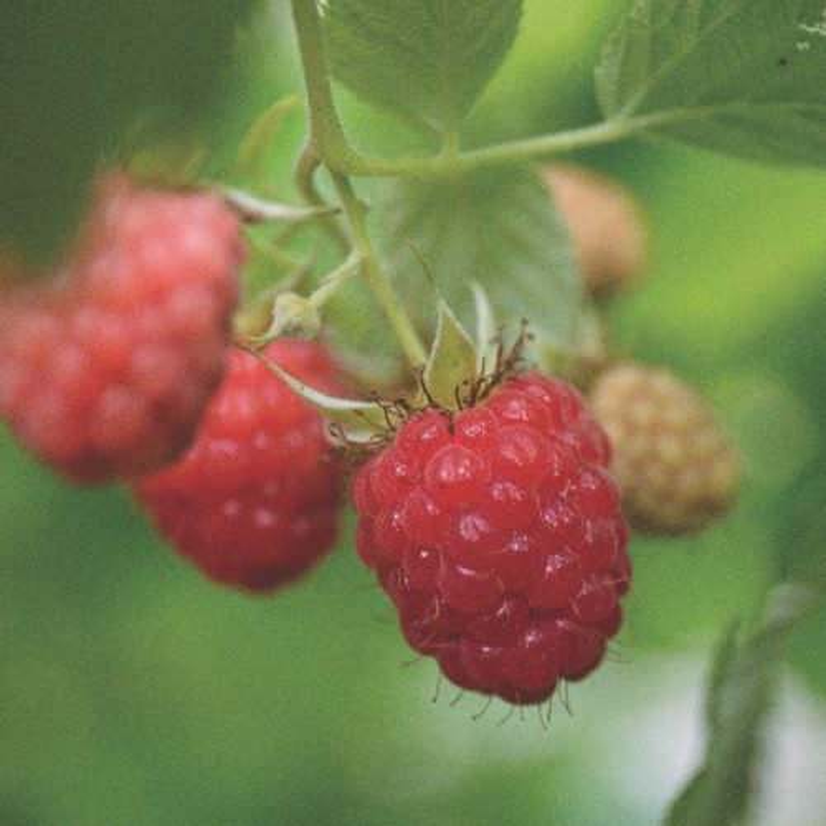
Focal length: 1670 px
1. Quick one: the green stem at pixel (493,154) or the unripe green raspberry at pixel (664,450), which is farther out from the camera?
The unripe green raspberry
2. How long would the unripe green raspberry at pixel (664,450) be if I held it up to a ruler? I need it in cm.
About 1.6 centimeters
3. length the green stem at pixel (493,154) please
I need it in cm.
About 2.2 centimeters
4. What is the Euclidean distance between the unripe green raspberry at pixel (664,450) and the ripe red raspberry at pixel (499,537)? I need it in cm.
About 4.0 centimeters
